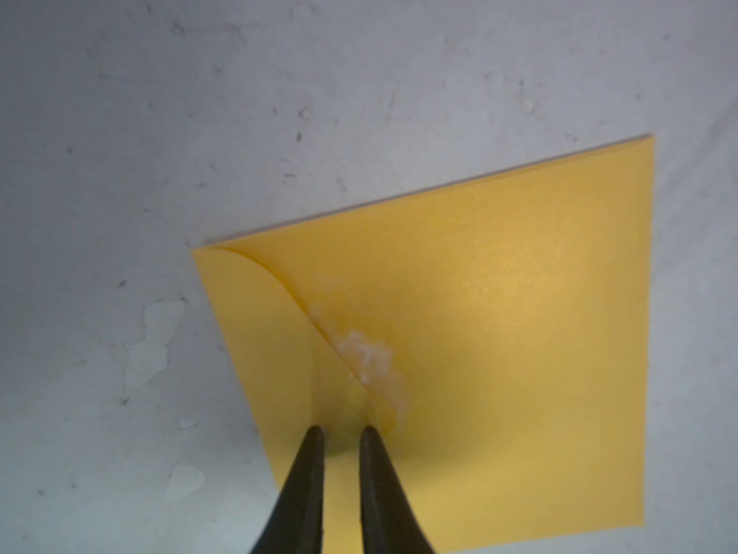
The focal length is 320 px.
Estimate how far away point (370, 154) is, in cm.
7.6
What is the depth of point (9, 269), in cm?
8.9
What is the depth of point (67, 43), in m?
0.073
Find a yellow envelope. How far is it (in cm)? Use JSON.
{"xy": [489, 328], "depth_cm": 8.6}
